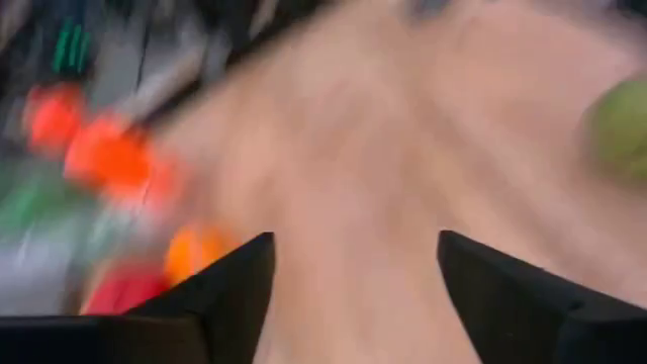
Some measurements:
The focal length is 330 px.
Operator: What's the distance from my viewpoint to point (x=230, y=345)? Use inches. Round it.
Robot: 3 inches
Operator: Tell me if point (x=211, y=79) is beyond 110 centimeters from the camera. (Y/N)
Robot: N
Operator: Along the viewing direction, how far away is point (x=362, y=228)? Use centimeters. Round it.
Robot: 33 centimeters
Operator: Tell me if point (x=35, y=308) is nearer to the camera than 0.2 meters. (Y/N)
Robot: N
